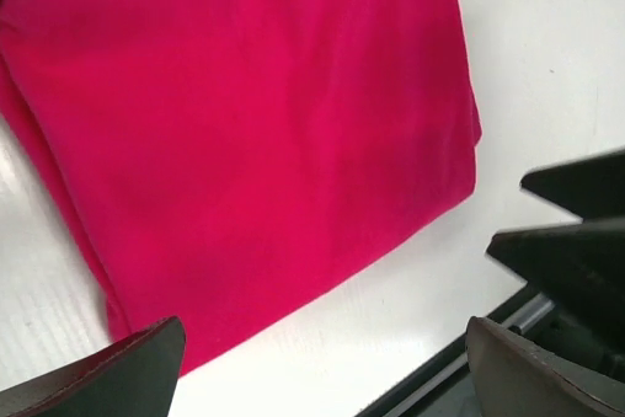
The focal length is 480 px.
**Question:** Robot self-check: advance 4.6 cm in gripper direction; still short of the cloth at (239, 133)? (Y/N)
**Answer:** Y

**Question:** how far left or right do the fingers have to go to be in line with the cloth at (239, 133)
Use cm. A rough figure will do. Reply in plain English.
**Answer:** The left/right gap between the gripper fingers and the cloth at (239, 133) measures 4 cm left.

